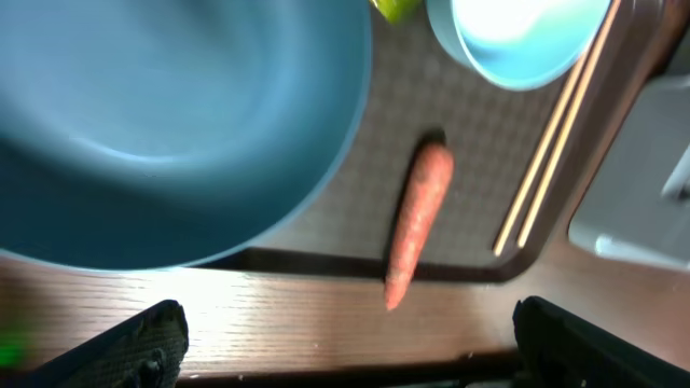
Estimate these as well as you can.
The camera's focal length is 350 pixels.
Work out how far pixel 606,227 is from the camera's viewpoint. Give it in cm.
33.8 cm
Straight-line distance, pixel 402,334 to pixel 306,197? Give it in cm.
21.6 cm
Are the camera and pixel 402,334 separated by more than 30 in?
no
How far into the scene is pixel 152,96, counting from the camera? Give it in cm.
18.5 cm
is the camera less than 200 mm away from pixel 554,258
no
